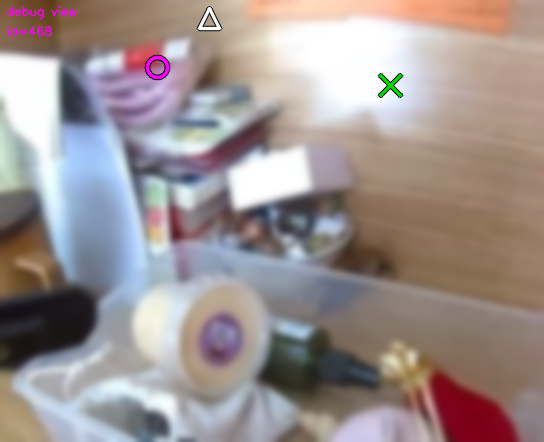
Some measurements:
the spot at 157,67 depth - 41 centimetres
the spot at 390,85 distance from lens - 38 centimetres
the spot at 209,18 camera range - 44 centimetres
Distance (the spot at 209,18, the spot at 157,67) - 7 centimetres
